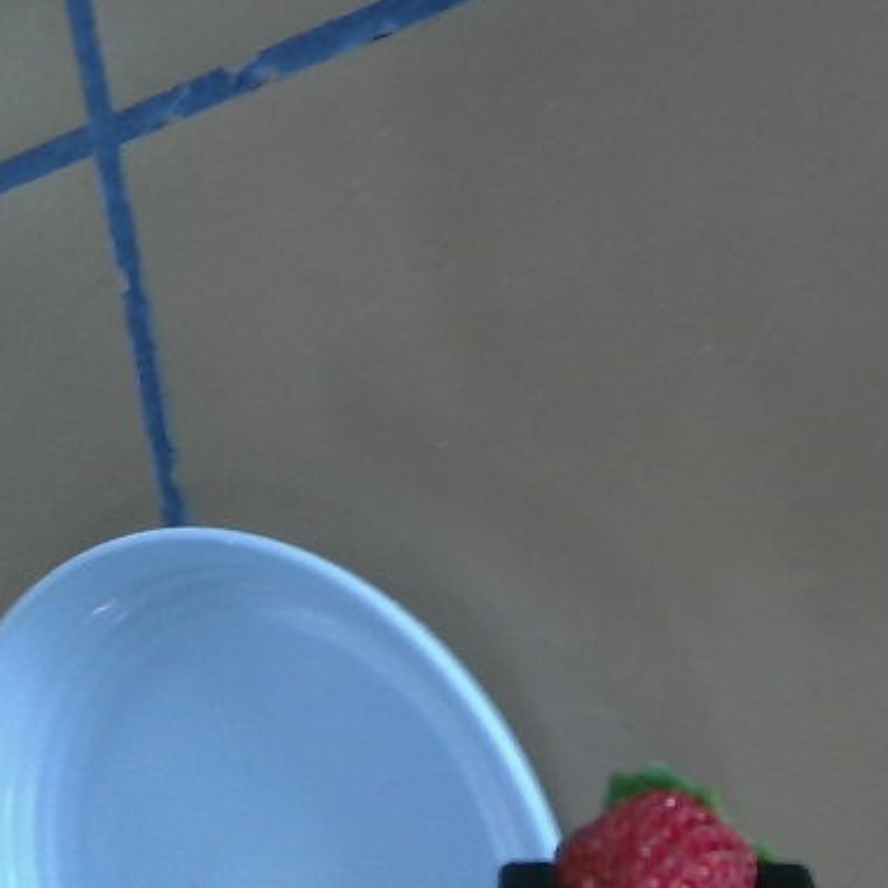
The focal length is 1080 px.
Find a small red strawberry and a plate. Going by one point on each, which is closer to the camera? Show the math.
Small red strawberry: pixel (662, 849), depth ≈ 14.7 cm
Plate: pixel (204, 720), depth ≈ 30.0 cm
Depths: 14.7 < 30.0
Closer: small red strawberry
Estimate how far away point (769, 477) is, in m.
0.244
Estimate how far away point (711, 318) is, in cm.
24.9
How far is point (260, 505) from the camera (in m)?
0.297
